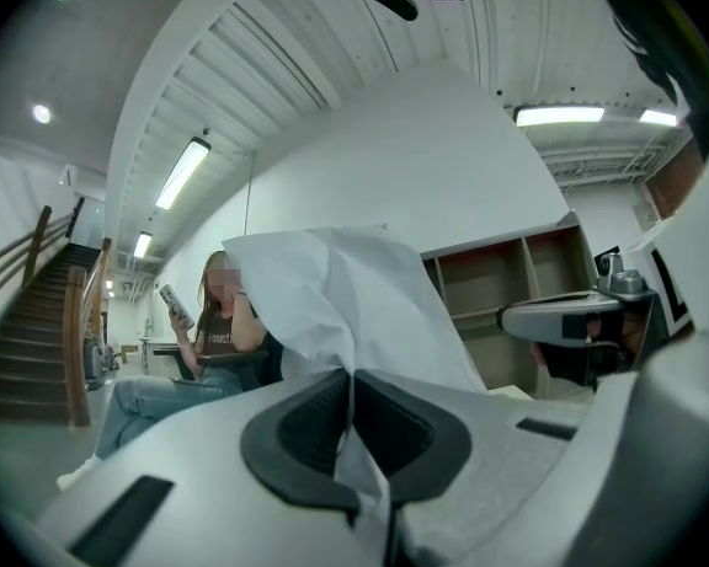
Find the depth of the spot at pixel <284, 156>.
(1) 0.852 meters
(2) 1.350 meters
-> (2) 1.350 meters
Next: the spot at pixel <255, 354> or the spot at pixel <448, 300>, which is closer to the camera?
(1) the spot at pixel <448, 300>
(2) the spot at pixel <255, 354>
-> (2) the spot at pixel <255, 354>
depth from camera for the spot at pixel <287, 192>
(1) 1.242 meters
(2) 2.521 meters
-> (1) 1.242 meters
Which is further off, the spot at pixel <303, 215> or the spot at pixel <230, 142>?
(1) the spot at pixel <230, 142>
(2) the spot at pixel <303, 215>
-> (1) the spot at pixel <230, 142>
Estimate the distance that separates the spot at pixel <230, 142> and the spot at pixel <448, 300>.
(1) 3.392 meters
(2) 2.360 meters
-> (2) 2.360 meters
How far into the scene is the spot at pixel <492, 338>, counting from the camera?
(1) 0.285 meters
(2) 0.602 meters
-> (2) 0.602 meters
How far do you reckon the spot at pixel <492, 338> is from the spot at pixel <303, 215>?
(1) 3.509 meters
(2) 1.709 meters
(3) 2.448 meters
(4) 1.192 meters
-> (4) 1.192 meters
